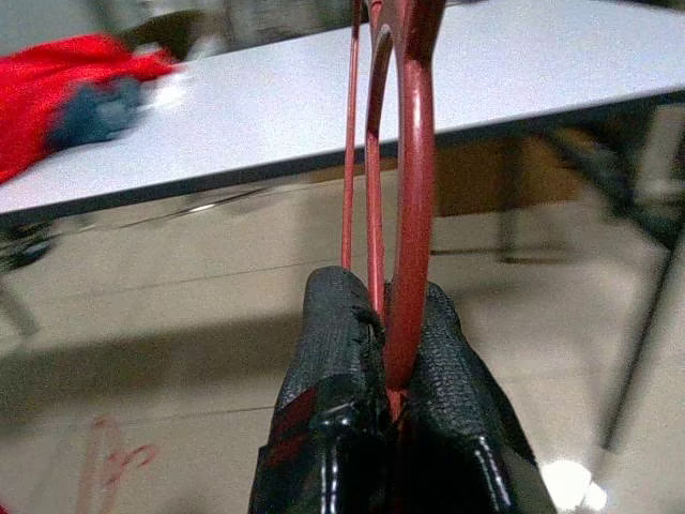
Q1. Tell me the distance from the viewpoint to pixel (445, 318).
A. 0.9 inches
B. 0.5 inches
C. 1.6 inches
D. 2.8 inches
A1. D. 2.8 inches

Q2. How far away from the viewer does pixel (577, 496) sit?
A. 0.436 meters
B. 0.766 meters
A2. B. 0.766 meters

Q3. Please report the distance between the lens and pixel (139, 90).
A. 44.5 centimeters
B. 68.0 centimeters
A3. B. 68.0 centimeters

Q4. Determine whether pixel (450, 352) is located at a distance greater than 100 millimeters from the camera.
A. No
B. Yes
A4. A. No

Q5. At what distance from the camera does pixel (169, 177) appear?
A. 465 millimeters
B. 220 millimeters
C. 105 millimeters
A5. A. 465 millimeters

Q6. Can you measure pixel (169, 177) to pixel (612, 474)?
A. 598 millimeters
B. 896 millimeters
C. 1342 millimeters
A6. B. 896 millimeters

